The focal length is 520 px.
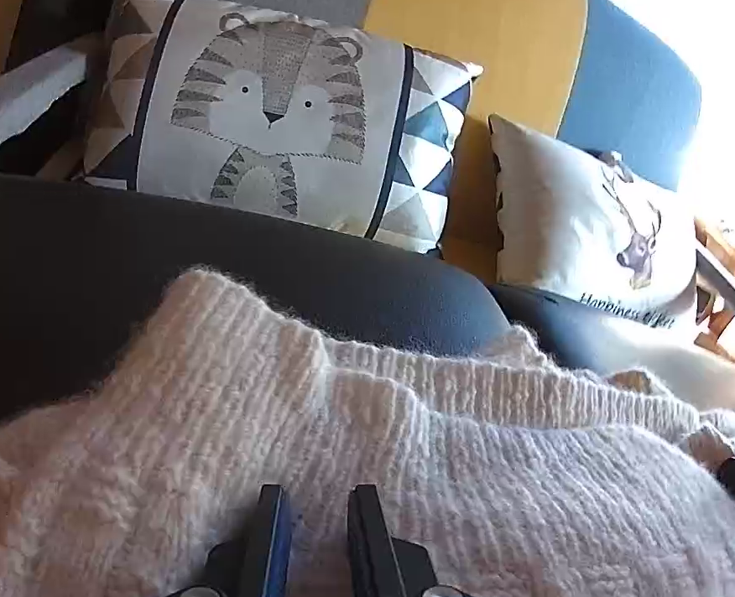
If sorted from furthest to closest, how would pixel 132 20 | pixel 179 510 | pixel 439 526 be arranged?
pixel 132 20, pixel 439 526, pixel 179 510

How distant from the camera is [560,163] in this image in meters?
0.753

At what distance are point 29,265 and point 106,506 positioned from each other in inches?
6.02

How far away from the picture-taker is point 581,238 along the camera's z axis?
739 millimetres

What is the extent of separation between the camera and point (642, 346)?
35.3 centimetres

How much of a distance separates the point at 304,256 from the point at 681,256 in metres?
0.857

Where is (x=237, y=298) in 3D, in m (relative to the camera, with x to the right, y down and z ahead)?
(-0.039, 0.000, 0.150)

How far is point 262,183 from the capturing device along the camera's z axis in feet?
2.073

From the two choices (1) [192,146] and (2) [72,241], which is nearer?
(2) [72,241]

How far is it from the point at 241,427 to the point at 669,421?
0.672 ft

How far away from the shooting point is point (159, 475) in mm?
101

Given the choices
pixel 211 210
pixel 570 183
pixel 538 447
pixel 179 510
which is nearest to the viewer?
pixel 179 510

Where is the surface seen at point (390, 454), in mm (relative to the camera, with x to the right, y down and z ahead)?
(7, 42, 137)

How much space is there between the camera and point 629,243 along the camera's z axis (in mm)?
775

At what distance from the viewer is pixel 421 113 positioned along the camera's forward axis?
0.673 meters

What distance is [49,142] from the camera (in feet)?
2.187

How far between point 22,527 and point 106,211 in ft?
0.669

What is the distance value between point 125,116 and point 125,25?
0.143 meters

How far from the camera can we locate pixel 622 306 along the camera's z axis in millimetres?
788

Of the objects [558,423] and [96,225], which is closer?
[558,423]

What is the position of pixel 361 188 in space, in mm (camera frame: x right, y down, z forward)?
(-7, -145, 667)

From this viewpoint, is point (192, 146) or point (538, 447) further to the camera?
point (192, 146)

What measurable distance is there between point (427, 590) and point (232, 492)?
0.176ft
